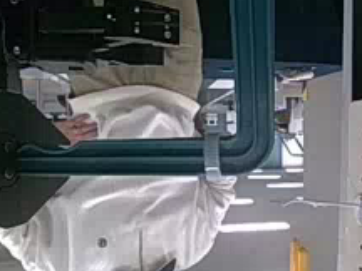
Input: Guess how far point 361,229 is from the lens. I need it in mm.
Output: ~427 mm
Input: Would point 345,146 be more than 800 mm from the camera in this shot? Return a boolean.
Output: false
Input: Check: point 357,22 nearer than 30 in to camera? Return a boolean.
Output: true
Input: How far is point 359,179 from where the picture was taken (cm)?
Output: ~43.3 cm
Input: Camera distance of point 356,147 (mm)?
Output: ~443 mm
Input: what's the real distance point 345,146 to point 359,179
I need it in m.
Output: ~0.099 m
